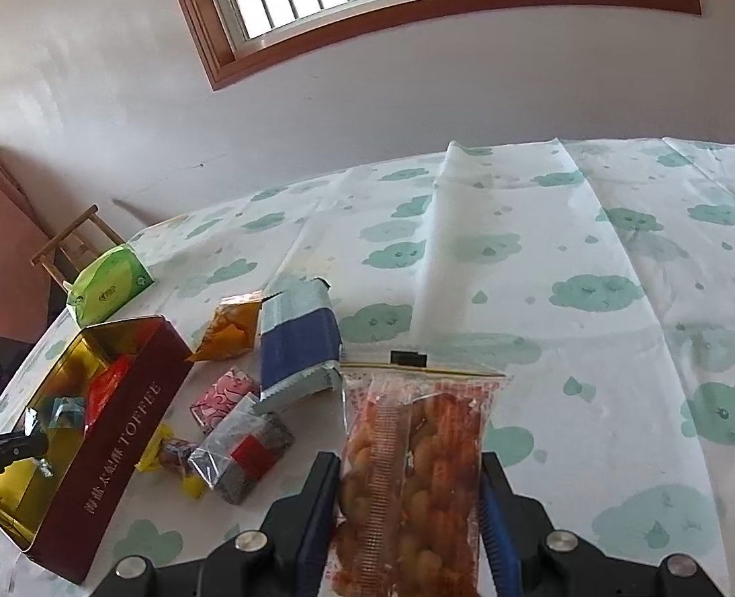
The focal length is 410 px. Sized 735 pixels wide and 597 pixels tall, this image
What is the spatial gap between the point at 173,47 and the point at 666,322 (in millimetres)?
1595

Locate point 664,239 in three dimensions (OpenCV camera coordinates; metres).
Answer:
(0.254, -0.061, 0.289)

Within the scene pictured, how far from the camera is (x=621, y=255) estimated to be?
0.948 feet

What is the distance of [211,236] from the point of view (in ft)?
1.969

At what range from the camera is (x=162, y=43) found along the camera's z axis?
45.28 inches

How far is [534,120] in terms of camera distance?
1068 millimetres

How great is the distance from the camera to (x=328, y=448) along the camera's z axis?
234mm

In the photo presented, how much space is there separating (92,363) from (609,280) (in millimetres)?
523

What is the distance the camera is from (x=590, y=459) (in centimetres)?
17.5

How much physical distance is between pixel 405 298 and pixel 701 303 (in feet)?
0.753

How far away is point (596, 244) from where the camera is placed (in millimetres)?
309

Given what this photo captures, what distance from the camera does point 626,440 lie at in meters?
0.175

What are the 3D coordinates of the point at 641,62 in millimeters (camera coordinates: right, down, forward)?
(743, -715, 844)

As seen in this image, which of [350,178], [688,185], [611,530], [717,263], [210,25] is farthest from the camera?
[210,25]

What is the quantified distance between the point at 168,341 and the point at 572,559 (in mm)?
335

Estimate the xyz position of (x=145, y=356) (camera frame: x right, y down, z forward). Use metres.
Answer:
(-0.180, 0.041, 0.298)

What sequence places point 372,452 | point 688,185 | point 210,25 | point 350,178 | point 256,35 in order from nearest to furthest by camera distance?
point 372,452 → point 688,185 → point 350,178 → point 210,25 → point 256,35

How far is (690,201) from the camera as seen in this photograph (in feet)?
1.066

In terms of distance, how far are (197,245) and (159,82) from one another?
1.124 meters

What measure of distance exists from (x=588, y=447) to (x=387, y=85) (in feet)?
3.904

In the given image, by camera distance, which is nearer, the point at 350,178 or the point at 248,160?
the point at 350,178

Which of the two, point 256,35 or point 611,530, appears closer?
point 611,530

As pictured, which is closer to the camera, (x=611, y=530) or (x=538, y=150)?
(x=611, y=530)
